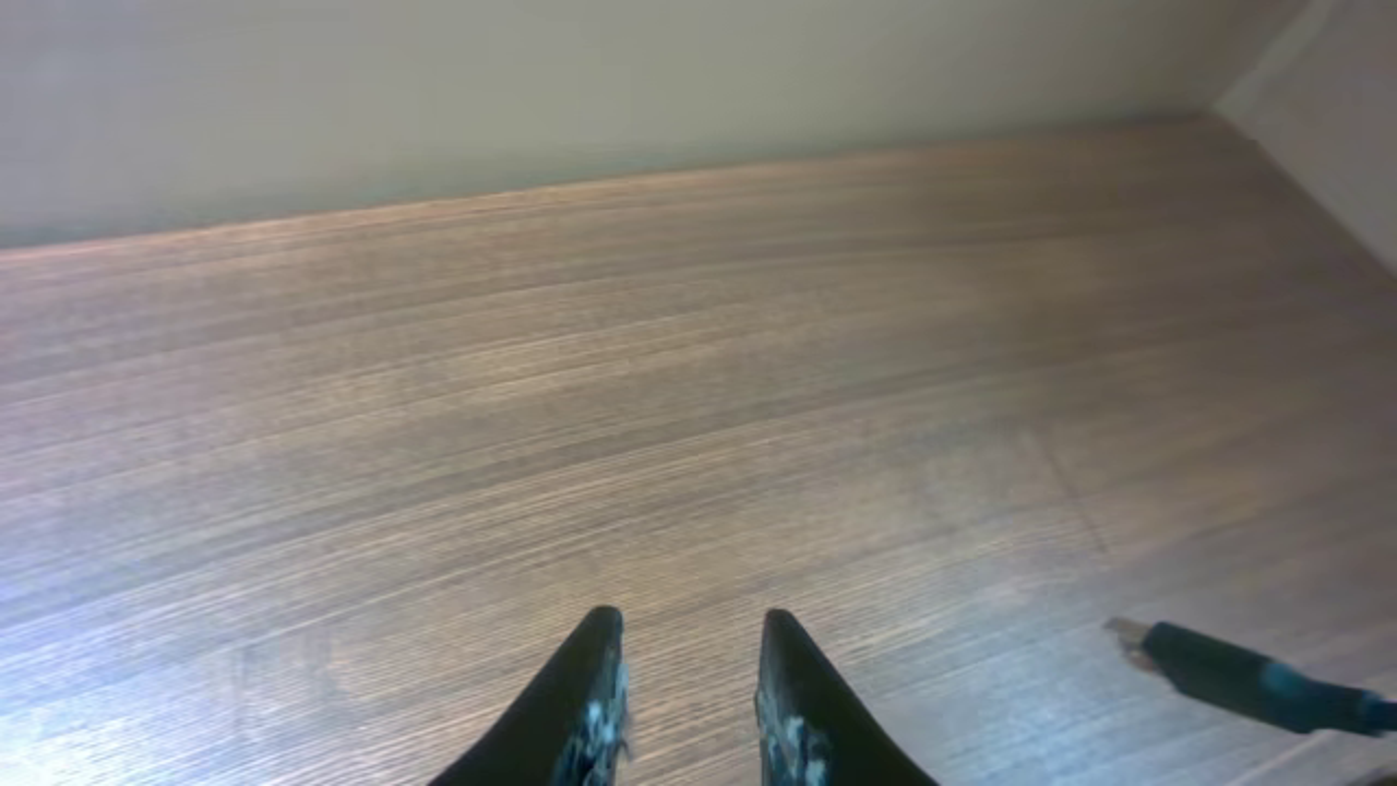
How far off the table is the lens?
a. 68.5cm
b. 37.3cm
b
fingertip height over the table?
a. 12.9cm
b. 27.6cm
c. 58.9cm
b
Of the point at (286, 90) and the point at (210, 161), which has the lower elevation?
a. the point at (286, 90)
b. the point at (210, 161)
b
